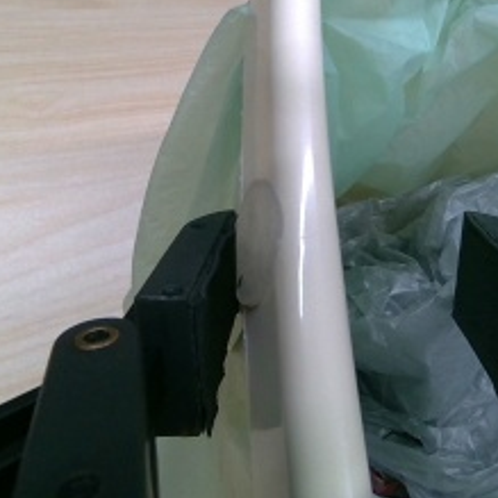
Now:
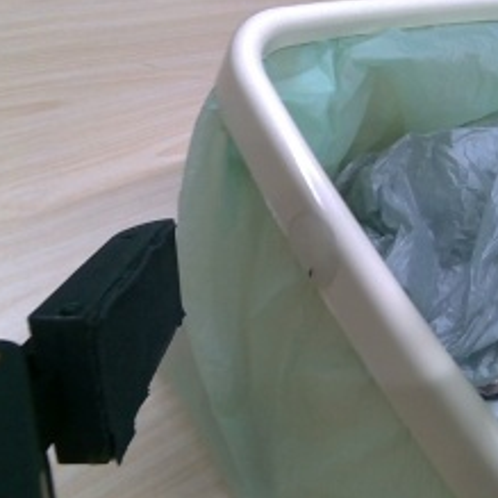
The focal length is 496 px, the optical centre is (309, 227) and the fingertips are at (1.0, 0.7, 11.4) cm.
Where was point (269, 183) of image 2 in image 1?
[251, 128]
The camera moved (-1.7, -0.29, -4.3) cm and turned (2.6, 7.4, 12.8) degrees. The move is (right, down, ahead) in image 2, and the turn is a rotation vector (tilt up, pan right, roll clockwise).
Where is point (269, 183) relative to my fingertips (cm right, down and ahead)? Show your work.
Match in image 1: (251, 128)
Lens distortion: small
Without the rotation = (251, 128) rotated by (-2.6, -7.4, -12.8) degrees = (167, 172)
Shift in x = 167 - 269 = -102 px
Pixels from centre = 167 - 309 = -142 px
Depth = (focal length * move right - pixels from centre * move ahead) / shift = (496 * (-1.7) - (-142) * (-4.3)) / (-102) = (-843.2 - 610.6) / (-102) = -1453.8 / (-102) = 14.3 cm
Right of the camera = (x - centre x) * depth / focal length = (269 - 309) * 14.3 / 496 = -1.2 cm
Down from the camera = (y - centre y) * depth / focal length = (183 - 227) * 14.3 / 496 = -1.3 cm
Offset = (right, down, depth) - fingertips = (-1.2, -1.3, 14.3) - (1.0, 0.7, 11.4) = (-2.2, -2.0, 2.9) cm
Between the fingers? no
